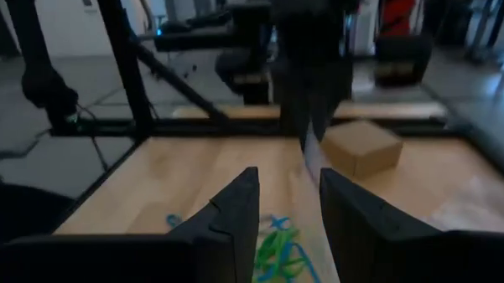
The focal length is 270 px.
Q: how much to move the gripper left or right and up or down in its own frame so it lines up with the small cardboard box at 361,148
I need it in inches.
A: right by 6.5, then down by 5.4
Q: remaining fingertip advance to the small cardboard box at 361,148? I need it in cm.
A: 34.2
